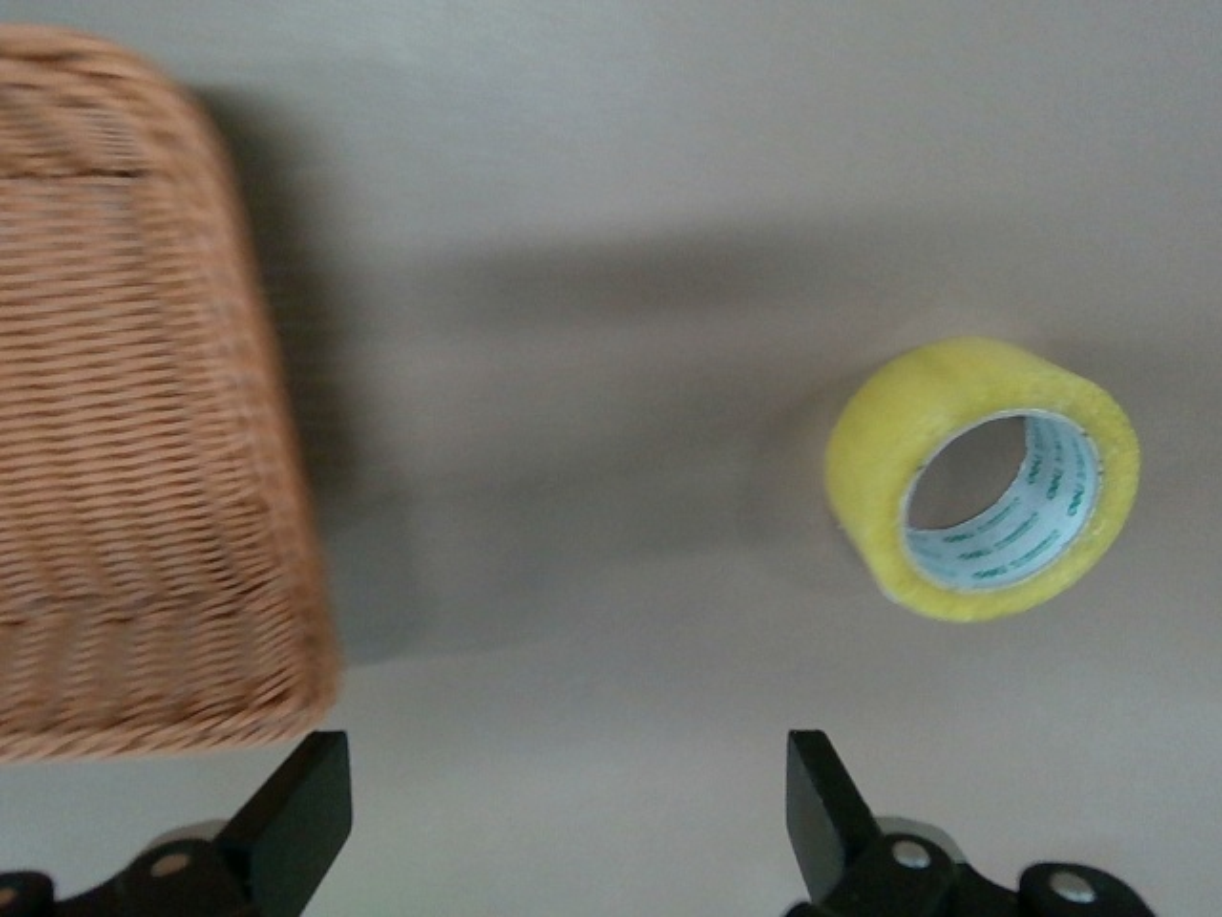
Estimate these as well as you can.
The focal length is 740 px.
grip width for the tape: 12 cm
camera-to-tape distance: 31 cm
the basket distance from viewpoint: 31 cm
